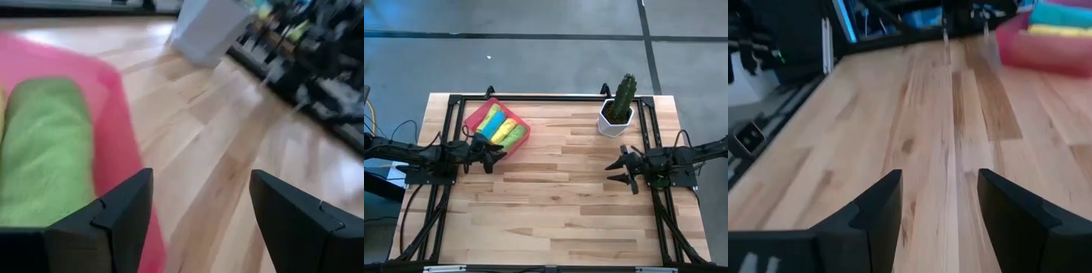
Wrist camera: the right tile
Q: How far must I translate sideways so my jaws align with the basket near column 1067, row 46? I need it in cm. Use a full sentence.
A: For the fingers to line up with the basket near column 1067, row 46, the hand should shift 22.6 cm to the right.
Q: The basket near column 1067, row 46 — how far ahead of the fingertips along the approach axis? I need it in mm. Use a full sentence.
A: In the gripper's forward direction, the gap from the tips to the basket near column 1067, row 46 measures 317 mm.
